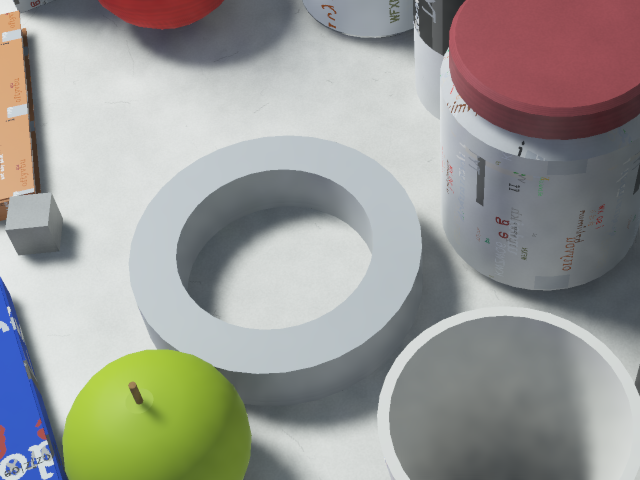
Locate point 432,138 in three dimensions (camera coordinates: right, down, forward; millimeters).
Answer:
(49, -44, 485)

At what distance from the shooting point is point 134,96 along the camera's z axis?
517 mm

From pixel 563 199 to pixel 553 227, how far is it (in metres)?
0.016

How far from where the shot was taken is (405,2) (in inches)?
19.91

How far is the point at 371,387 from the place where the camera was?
0.414 metres

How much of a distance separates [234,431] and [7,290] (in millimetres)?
138

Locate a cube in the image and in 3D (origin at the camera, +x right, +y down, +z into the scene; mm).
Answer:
[34, 224], at (-116, -6, 453)

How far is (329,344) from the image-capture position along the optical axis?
0.399 m

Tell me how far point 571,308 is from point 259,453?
131 millimetres

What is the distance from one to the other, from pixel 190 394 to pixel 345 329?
0.070 metres

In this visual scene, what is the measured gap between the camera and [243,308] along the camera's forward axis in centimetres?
44.0

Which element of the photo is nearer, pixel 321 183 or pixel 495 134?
pixel 495 134

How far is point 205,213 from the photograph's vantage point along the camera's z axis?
45.0 centimetres

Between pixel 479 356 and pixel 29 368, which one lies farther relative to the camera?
pixel 29 368

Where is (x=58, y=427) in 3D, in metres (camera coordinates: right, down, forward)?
(-0.097, 0.070, 0.416)

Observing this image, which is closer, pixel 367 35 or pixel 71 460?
pixel 71 460

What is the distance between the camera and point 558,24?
376 millimetres

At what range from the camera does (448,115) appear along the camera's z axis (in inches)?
15.23

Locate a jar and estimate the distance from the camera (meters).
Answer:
(541, 138), 0.363 meters
